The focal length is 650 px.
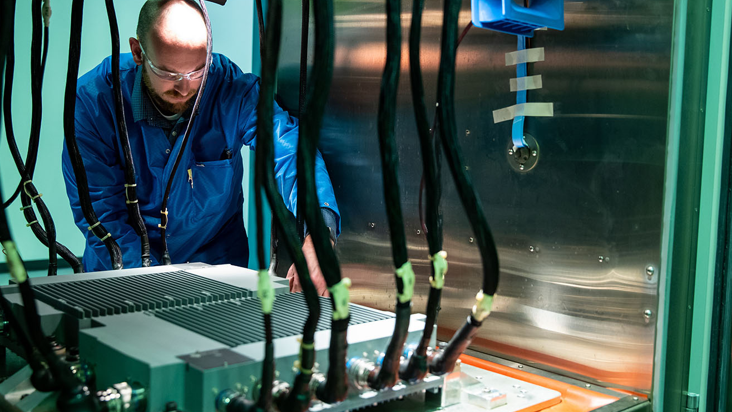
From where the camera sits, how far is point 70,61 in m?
1.01

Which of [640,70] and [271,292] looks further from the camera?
[640,70]

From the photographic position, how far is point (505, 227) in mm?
1131

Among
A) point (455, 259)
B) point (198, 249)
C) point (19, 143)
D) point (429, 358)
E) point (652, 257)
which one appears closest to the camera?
point (429, 358)

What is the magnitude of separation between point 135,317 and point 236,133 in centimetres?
116

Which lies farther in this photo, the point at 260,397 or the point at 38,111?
the point at 38,111

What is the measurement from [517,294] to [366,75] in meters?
0.56

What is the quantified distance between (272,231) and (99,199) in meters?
0.72

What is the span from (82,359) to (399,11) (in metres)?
0.50

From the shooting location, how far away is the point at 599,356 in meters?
1.01

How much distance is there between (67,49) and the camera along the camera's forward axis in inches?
108

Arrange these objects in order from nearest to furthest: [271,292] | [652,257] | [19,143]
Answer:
[271,292] → [652,257] → [19,143]

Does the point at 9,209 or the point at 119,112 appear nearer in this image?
the point at 119,112

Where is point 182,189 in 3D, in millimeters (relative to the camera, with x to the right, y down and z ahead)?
(-518, -48, 1841)

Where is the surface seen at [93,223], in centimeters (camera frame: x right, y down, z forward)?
(-48, 3, 115)

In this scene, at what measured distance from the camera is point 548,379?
40.1 inches

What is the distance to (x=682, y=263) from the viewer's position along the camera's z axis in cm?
94

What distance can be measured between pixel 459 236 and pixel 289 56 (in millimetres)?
670

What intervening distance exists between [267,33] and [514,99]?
66cm

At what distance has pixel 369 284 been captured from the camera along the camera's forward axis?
4.54ft

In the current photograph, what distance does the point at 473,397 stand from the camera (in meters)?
0.84

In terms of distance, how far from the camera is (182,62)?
166 centimetres

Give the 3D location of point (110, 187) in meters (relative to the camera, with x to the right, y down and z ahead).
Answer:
(-0.70, -0.05, 1.78)
